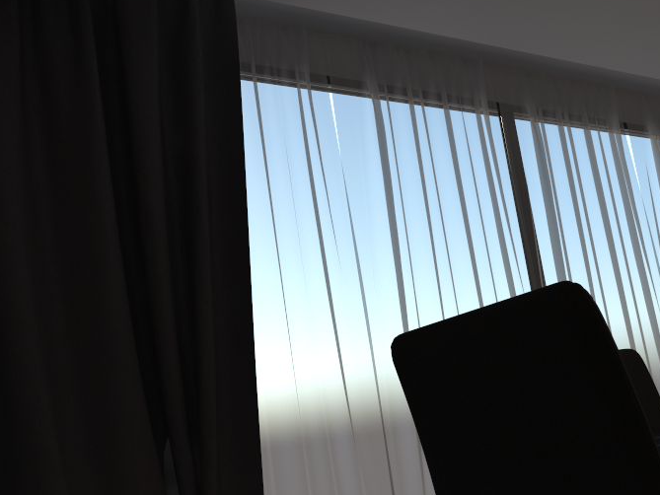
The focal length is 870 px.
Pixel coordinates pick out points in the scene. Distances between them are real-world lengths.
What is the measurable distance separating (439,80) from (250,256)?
1487 mm

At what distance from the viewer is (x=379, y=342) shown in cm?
375

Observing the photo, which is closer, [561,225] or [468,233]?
[468,233]

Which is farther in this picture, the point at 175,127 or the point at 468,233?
the point at 468,233

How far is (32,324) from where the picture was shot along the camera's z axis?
2.77 m

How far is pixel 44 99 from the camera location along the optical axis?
306 cm

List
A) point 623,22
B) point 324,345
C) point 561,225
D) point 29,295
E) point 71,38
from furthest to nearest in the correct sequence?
point 561,225
point 623,22
point 324,345
point 71,38
point 29,295

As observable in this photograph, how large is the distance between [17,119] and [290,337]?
4.38 ft

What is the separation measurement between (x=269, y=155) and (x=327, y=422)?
116 cm

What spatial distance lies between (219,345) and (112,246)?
0.55 m

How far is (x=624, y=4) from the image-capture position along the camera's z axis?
3.72m

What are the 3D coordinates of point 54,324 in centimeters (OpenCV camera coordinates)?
(-90, 25, 289)

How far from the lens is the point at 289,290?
3615mm

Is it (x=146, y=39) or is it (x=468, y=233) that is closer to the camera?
(x=146, y=39)

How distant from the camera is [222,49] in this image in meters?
3.49

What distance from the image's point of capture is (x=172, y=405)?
9.84 feet

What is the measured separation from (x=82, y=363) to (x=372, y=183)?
5.38 feet

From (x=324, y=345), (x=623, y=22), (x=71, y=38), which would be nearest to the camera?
(x=71, y=38)

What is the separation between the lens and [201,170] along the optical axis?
3234 mm

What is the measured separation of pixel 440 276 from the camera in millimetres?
4085

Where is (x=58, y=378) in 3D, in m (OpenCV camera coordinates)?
(-0.88, 0.42, 2.85)

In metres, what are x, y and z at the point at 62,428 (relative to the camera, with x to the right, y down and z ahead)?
(-0.85, 0.58, 2.80)

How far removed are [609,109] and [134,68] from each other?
3.09 meters
